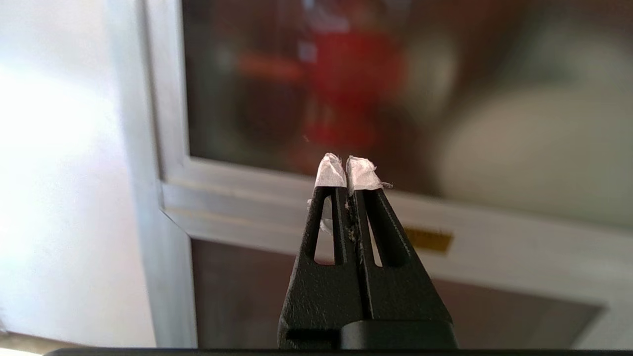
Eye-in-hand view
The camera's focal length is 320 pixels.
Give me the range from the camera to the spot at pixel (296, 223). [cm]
About 41.5 cm.
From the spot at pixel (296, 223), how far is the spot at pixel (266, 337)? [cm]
My estimate is 26.3 cm.
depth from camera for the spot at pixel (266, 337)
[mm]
That's 549 mm.
